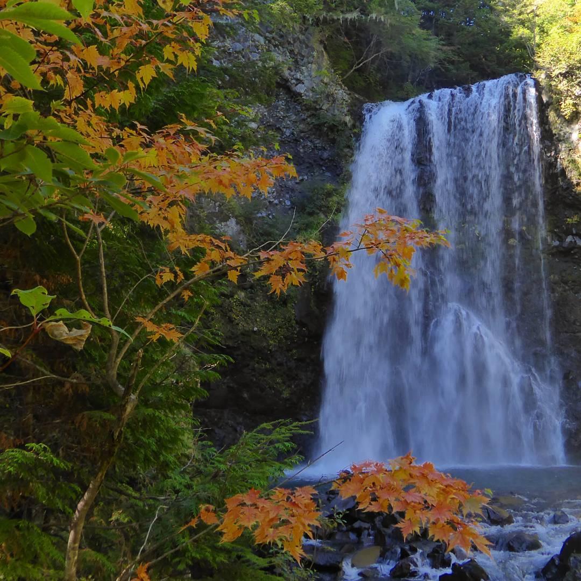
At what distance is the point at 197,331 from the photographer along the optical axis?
3.10 m

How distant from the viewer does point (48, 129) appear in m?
0.98

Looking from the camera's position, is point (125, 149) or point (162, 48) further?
point (162, 48)

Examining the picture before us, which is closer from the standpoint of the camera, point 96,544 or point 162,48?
point 96,544

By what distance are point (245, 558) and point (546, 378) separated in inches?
450

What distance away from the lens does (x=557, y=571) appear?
4938 mm

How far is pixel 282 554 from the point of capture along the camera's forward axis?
10.2ft

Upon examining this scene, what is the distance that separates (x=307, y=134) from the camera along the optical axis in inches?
577

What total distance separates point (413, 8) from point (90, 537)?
19.5 m

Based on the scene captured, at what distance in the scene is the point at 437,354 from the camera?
487 inches

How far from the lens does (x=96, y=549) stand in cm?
264

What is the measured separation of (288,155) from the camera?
3277 mm

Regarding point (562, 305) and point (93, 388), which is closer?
point (93, 388)

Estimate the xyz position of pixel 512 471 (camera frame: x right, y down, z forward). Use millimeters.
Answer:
(4391, 3573, 9820)

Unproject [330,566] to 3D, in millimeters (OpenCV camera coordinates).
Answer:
(438, 3060, 5512)

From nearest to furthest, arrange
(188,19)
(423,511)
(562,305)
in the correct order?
(423,511), (188,19), (562,305)

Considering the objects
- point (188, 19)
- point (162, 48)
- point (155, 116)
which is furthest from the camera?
point (155, 116)

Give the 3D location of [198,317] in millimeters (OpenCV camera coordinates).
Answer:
(-459, 133, 2488)

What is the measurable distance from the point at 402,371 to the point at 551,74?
361 inches

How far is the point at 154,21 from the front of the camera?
2.28 m

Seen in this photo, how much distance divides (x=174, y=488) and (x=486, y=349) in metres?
10.8

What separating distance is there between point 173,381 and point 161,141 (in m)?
1.54

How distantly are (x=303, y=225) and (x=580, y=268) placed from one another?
7228 millimetres
